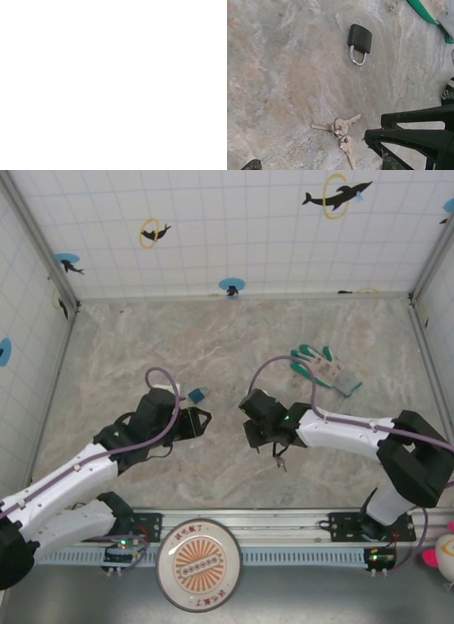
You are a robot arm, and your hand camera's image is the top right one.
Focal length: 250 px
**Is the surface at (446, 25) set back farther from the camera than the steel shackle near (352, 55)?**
yep

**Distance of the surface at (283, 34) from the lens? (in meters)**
0.259 meters

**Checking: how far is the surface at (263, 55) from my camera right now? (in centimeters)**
24.0 centimeters

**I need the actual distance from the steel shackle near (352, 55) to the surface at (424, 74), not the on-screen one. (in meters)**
0.155 meters

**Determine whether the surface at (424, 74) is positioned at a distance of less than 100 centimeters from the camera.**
yep

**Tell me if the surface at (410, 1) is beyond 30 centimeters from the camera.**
yep

